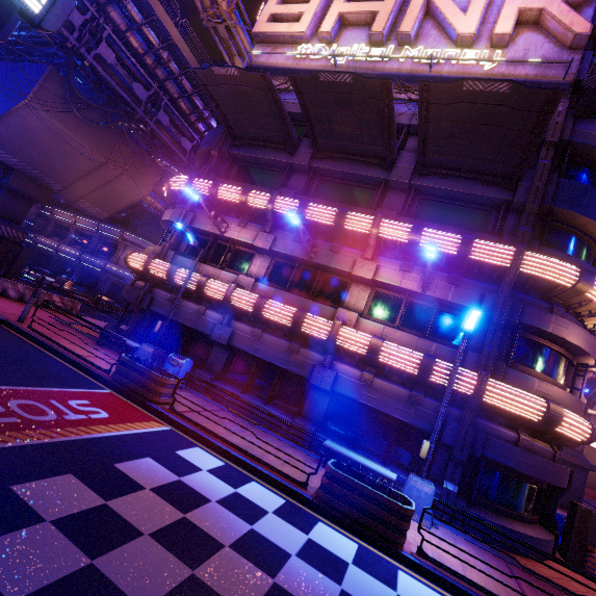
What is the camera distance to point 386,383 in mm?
12254

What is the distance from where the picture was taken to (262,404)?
44.9 feet

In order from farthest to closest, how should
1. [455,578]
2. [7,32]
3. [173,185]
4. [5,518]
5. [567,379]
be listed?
[173,185] > [567,379] > [455,578] > [7,32] > [5,518]

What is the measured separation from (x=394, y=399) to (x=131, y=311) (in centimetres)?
1298

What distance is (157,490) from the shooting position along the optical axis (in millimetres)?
6338

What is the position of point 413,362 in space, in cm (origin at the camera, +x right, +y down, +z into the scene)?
(400, 221, 1138)

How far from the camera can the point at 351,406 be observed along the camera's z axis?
1312 centimetres

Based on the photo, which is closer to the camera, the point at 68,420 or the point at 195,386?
the point at 68,420

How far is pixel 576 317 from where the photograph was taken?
39.6 feet

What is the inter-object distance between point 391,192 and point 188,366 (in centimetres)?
1164

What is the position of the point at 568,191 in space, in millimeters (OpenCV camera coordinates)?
(10277, -4033, 12160)

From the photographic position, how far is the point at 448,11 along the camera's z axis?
46.3 feet

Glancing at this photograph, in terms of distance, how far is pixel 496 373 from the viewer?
11.1 metres

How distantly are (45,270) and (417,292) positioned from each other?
4769 centimetres

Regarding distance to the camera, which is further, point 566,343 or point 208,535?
point 566,343

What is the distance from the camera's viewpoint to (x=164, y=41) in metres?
21.9

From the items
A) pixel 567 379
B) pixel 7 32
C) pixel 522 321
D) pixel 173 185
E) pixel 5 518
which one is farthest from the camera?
pixel 173 185

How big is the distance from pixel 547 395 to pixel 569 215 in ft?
22.3

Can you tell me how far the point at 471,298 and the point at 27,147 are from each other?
28571 millimetres

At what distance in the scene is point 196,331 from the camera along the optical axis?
1591 cm

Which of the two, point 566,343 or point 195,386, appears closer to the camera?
point 566,343

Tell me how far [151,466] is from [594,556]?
14760 millimetres

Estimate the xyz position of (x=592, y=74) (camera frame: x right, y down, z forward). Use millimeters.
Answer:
(10138, -7699, 10895)
